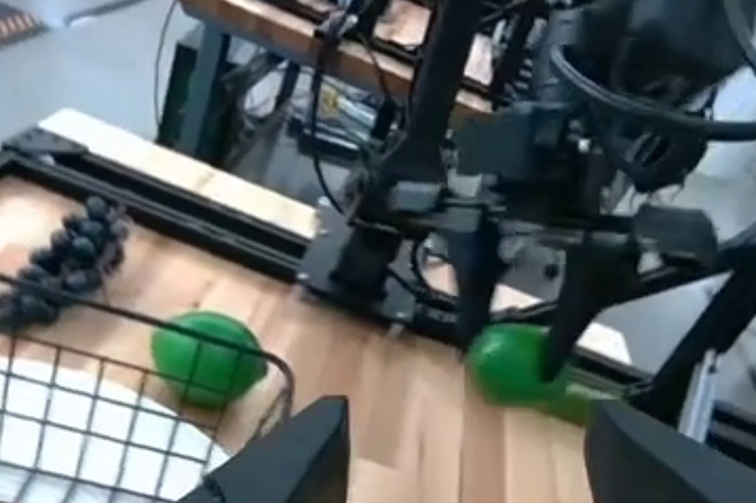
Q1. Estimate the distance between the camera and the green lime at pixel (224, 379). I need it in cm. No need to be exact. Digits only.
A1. 51

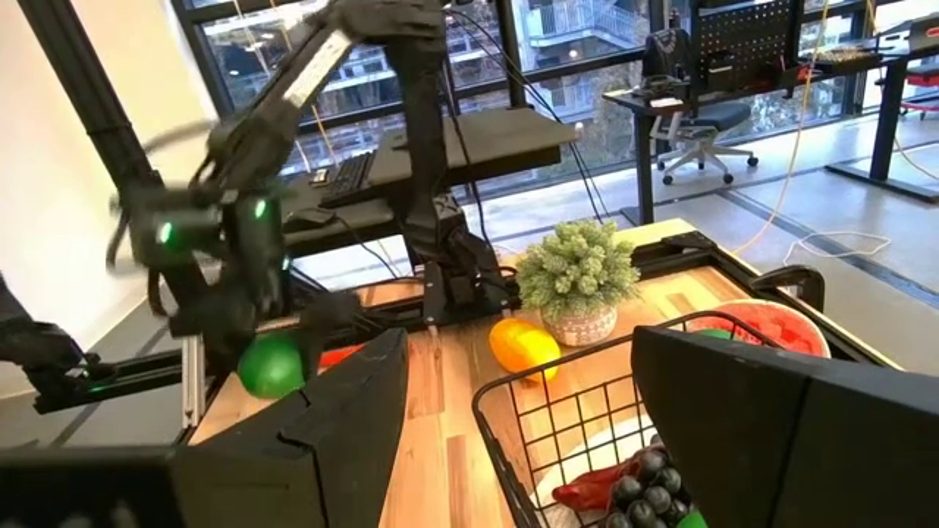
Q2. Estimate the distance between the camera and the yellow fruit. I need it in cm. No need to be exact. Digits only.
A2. 53

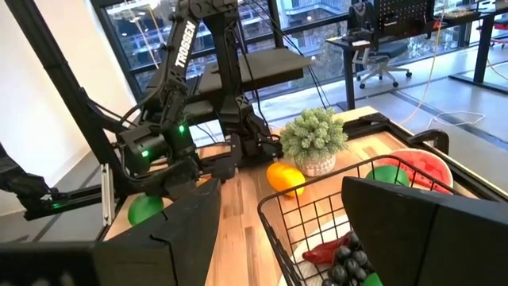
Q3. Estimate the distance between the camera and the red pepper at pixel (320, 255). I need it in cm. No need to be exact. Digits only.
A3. 39

